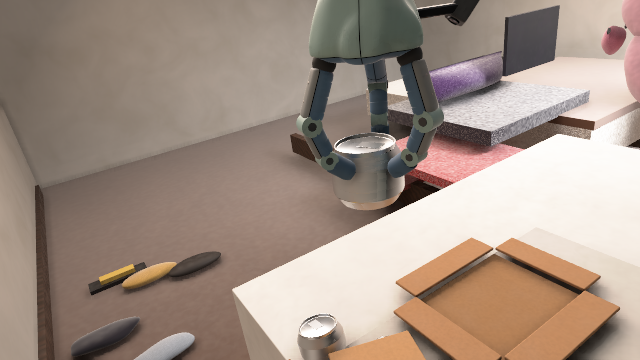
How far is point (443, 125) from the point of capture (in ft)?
7.928

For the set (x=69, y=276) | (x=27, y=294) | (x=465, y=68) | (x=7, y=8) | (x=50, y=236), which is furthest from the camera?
(x=7, y=8)

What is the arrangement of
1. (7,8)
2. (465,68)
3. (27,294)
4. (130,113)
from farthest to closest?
(130,113), (7,8), (465,68), (27,294)

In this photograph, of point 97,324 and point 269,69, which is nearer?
point 97,324

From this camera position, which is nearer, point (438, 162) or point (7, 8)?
point (438, 162)

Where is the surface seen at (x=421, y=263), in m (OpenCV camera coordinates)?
(0.194, 0.160, 0.803)

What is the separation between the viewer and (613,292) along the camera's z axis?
2.161 ft

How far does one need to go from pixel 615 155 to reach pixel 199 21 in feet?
12.963

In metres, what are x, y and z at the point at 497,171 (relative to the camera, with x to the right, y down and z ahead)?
(0.474, -0.023, 1.120)

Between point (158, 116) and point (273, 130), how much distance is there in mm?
1177

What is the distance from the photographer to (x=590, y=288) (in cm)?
67.3

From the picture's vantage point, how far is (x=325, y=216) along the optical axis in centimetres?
269.3

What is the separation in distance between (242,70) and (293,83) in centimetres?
65.7

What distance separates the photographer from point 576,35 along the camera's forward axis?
158.58 inches

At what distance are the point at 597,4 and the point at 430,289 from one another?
13.896 ft

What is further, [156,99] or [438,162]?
[156,99]

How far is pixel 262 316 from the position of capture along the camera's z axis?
726mm

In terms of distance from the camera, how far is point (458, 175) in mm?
2058

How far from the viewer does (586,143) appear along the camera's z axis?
47.69 inches

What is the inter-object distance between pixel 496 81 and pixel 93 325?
9.193ft

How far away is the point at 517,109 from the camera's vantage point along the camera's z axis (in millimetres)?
2425

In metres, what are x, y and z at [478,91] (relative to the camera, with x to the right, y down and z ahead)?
(1.091, -0.609, 2.886)

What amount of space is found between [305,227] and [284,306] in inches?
73.20
